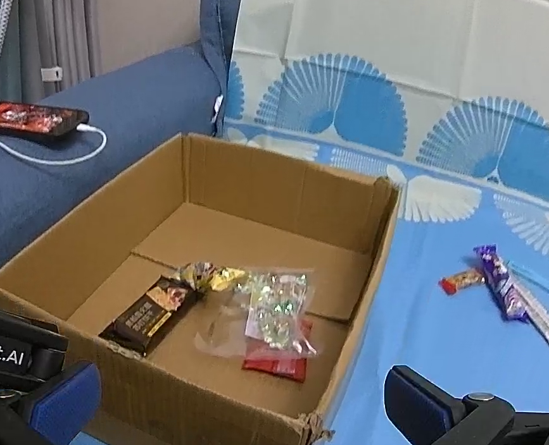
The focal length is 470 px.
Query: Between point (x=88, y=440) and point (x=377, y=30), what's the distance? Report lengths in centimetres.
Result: Approximately 74.3 cm
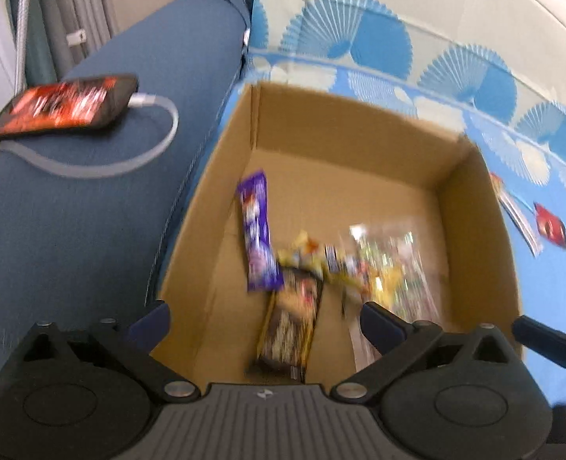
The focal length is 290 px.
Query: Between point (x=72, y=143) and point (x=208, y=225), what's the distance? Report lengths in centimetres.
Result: Approximately 13.7 cm
